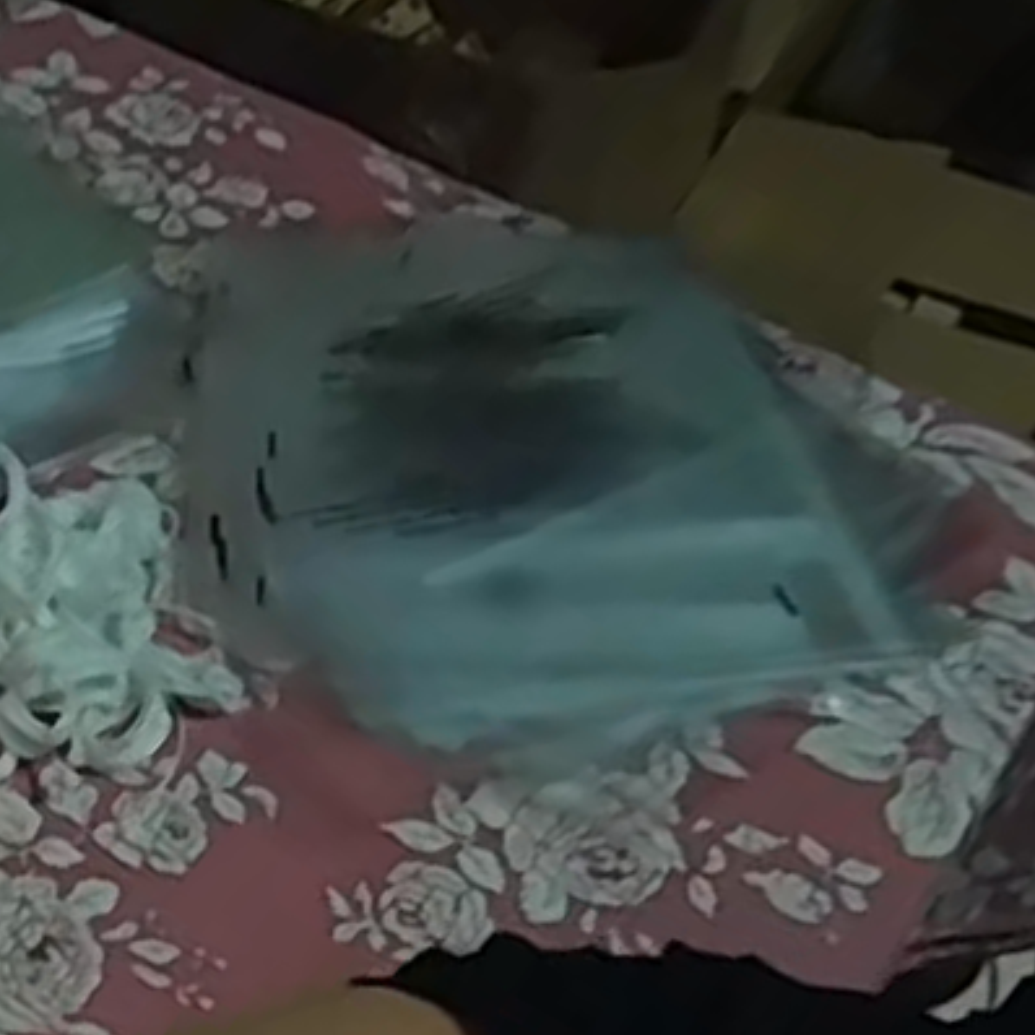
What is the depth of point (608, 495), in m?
0.610
